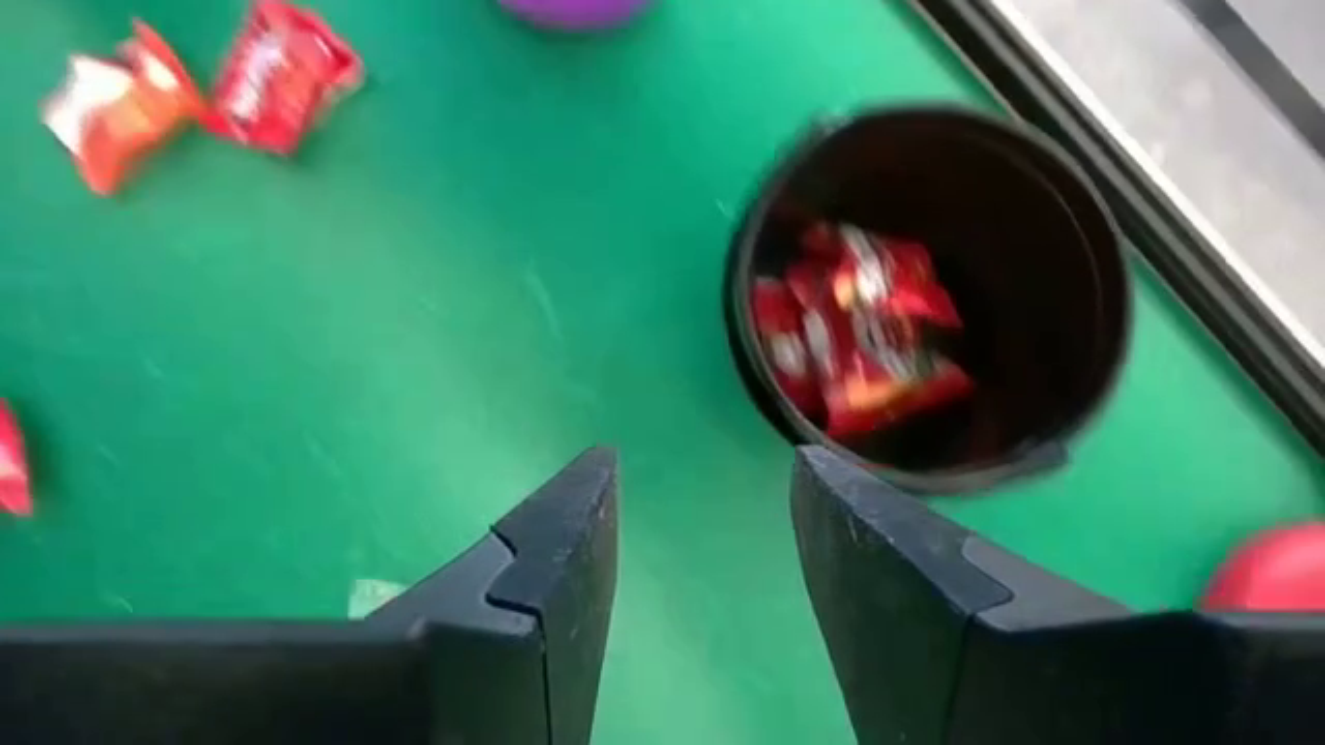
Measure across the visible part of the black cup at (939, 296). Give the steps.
True size ≈ 14.8 cm
Edge pixels: (748, 214), (1116, 373)
Apparent size = √((1116 - 748)² + (373 - 214)²) = 401 px
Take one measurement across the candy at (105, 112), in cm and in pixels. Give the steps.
True size ≈ 7.4 cm
Edge pixels: (67, 147), (172, 52)
Apparent size = √((172 - 67)² + (147 - 52)²) = 142 px
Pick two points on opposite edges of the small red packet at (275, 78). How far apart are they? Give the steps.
True size ≈ 5.9 cm
Edge pixels: (230, 56), (330, 106)
Apparent size = √((330 - 230)² + (106 - 56)²) = 112 px
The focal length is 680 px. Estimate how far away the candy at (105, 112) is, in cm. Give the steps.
Distance = focal length · true size / apparent size = 680 · 7.4 / 142 = 35.4 cm
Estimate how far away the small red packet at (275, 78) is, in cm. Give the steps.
Distance = focal length · true size / apparent size = 680 · 5.9 / 112 = 35.8 cm
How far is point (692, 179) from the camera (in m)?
0.368
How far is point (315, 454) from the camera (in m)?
0.343
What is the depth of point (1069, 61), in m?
1.300
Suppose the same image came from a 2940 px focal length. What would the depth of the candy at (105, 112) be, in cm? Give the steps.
Distance = focal length · true size / apparent size = 2940 · 7.4 / 142 = 153.2 cm
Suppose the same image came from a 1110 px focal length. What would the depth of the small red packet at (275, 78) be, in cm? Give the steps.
Distance = focal length · true size / apparent size = 1110 · 5.9 / 112 = 58.5 cm
